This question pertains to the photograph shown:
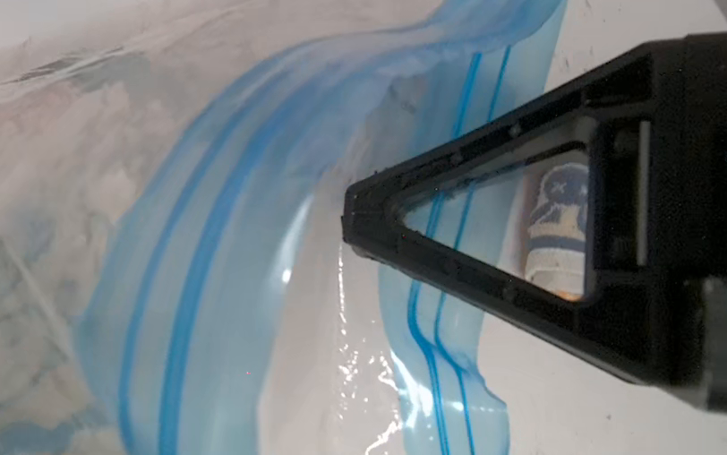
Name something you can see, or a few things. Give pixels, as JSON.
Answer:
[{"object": "folded towel", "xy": [5, 378]}, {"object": "blue zip strip", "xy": [189, 309]}]

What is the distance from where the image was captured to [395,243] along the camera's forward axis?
0.517ft

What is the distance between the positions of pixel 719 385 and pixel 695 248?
0.093ft

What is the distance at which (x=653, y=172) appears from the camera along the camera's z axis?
0.130 meters

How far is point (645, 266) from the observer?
0.424ft

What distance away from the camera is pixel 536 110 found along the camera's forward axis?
146mm

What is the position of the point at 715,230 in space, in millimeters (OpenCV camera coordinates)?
(64, 1, 126)

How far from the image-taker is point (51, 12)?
45.9cm

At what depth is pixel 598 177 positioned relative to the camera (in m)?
0.141

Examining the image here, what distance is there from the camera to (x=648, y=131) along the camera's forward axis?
134 millimetres

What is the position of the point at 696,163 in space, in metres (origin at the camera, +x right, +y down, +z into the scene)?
(0.061, -0.011, 0.129)

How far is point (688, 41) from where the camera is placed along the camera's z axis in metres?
0.133
